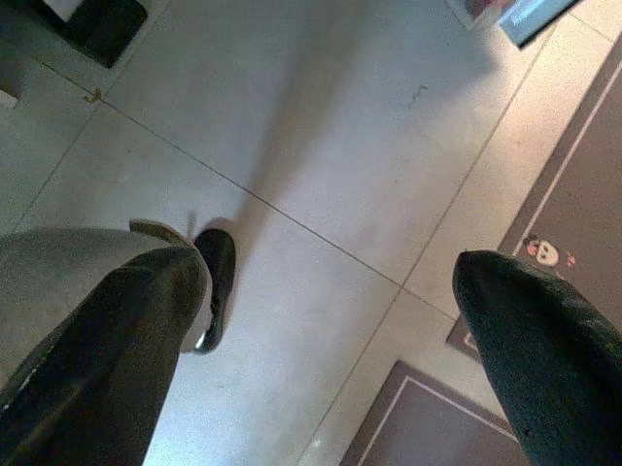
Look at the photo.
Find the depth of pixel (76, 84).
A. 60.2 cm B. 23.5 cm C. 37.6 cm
A.
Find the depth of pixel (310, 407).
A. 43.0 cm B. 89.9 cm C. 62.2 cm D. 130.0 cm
C.
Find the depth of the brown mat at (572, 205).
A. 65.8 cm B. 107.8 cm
A.
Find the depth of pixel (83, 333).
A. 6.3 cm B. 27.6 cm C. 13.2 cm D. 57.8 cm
A.
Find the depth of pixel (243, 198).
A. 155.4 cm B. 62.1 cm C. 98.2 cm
B.
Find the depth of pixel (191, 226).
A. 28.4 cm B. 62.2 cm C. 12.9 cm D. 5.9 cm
B.
